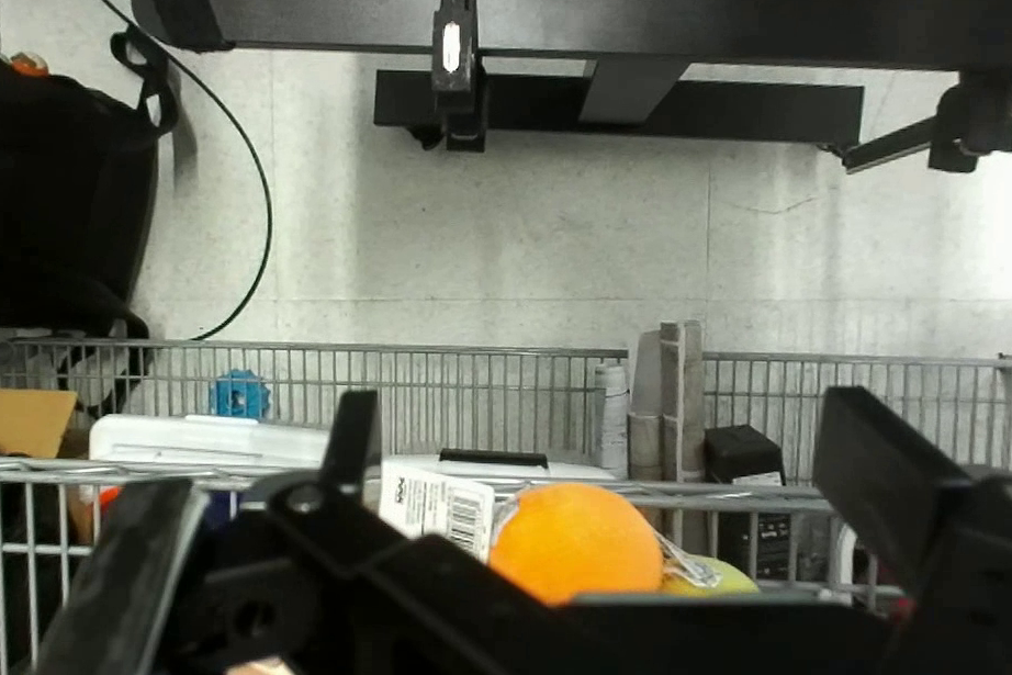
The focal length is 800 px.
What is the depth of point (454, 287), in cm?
115.5
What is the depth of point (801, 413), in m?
1.035
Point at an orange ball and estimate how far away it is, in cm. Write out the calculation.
Location: (575, 543)
Edges: (490, 552), (654, 530)
Size in pixels = sqrt((654 - 490)^2 + (552 - 530)^2) = 165 px
Actual size ≈ 7.7 cm
Depth = focal length * actual size / size in pixels = 800 * 7.7 / 165 = 37.3 cm
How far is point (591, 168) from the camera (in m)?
1.109
